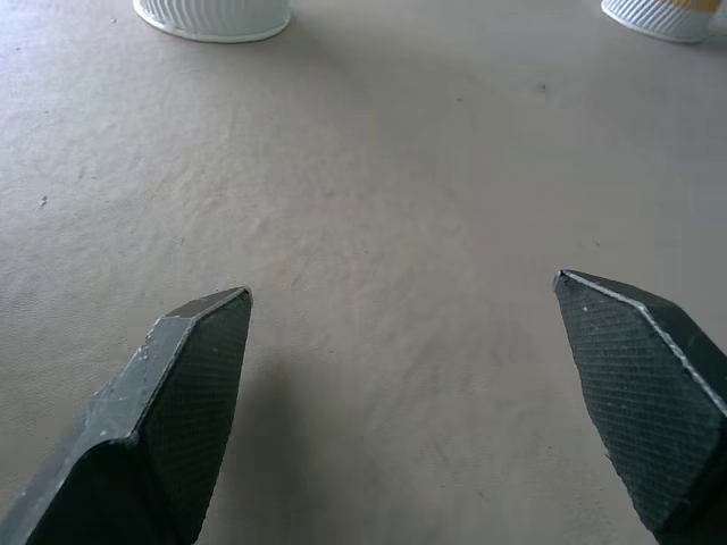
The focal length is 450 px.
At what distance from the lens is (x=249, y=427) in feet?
0.317

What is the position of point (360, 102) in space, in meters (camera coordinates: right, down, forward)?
(-0.001, -0.072, 0.188)

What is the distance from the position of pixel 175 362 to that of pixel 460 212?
111mm

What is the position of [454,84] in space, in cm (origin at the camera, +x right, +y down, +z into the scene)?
(4.3, -9.0, 21.1)

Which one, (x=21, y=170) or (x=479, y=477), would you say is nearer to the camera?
(x=479, y=477)

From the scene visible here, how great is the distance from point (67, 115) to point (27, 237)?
0.058 metres

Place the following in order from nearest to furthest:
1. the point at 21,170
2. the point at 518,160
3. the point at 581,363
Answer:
the point at 581,363 → the point at 21,170 → the point at 518,160

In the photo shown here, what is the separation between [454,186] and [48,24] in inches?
7.26

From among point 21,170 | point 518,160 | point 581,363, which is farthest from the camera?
point 518,160

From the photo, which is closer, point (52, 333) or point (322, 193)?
point (52, 333)

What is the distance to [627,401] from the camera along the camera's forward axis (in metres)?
0.075

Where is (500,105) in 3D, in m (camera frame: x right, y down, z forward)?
(0.063, -0.078, 0.206)

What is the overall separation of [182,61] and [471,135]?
0.410ft

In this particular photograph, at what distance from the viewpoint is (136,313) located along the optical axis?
110 mm

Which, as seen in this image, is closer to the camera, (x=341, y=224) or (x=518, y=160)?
(x=341, y=224)

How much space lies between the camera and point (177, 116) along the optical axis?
0.532 ft

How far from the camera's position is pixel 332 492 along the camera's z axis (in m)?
0.092

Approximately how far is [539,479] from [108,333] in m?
0.105

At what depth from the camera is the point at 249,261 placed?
12.6 centimetres

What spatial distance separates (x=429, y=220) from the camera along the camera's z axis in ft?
0.487

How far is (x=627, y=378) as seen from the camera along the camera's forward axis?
76mm

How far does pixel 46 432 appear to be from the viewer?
8.9 centimetres
